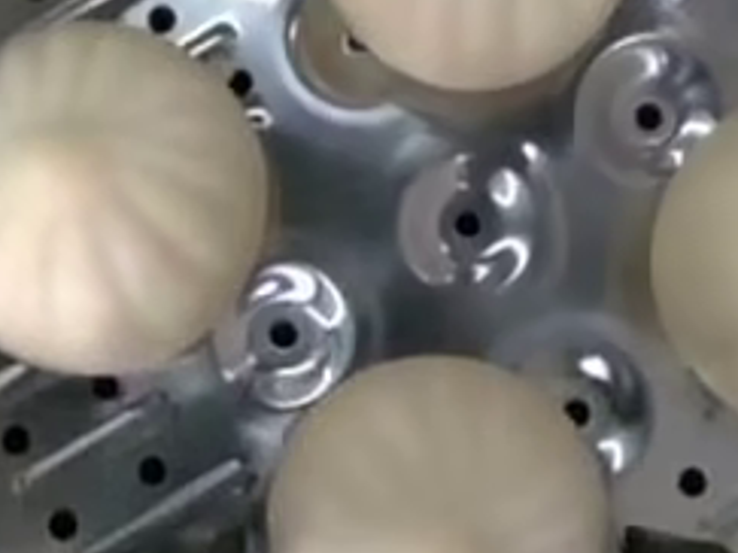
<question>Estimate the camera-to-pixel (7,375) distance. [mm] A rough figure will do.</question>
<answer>240</answer>
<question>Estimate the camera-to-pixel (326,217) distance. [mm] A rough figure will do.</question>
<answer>240</answer>
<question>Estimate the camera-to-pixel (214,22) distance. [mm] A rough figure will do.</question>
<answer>246</answer>
